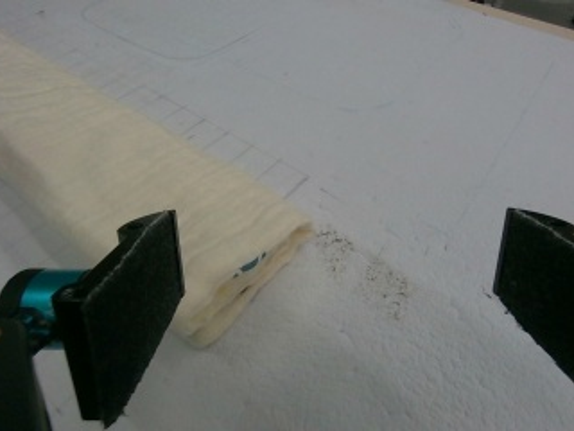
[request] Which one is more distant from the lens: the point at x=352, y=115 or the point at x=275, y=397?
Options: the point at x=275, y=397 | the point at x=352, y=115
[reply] the point at x=352, y=115
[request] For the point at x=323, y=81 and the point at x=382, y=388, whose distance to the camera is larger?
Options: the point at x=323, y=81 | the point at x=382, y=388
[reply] the point at x=323, y=81
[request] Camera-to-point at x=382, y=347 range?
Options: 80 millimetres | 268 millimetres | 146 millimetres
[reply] 146 millimetres
